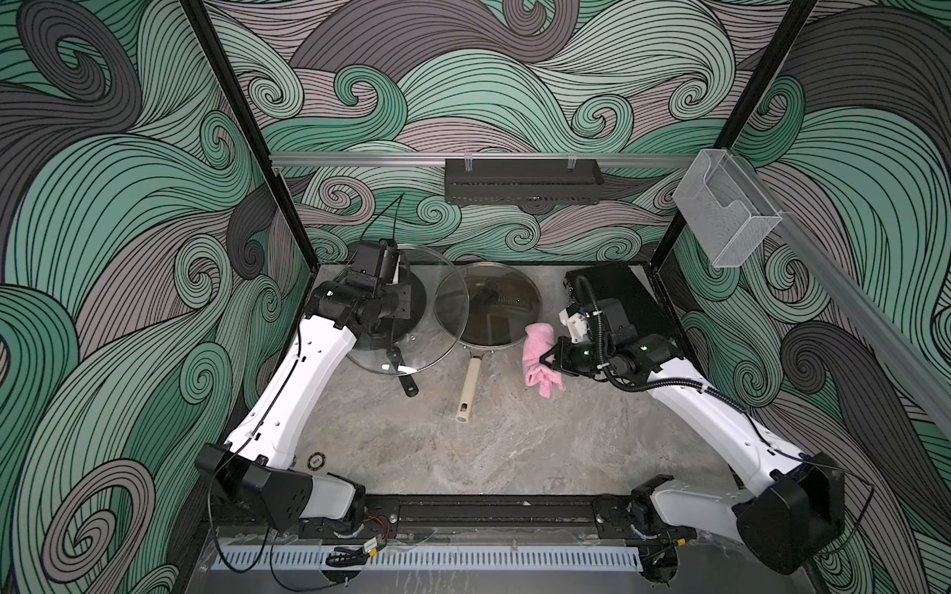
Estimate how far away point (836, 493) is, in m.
0.398
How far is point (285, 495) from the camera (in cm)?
41.3
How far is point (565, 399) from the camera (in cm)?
92.2
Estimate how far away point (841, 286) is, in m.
0.631
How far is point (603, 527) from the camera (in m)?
0.736
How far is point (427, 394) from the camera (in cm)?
93.5
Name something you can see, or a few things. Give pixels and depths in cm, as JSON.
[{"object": "red poker chip", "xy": [316, 461], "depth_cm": 82.6}, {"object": "black base rail", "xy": [606, 516], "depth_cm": 74.1}]
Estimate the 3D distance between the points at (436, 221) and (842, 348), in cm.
98.9
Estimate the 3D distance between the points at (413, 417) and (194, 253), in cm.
60.1
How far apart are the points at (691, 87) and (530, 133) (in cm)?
38.1
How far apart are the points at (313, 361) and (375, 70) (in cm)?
70.2
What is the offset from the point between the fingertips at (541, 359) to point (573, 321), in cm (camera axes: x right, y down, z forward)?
5.6, -8.8, -4.7
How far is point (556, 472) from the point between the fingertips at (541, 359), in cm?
26.2
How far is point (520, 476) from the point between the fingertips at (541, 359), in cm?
27.1
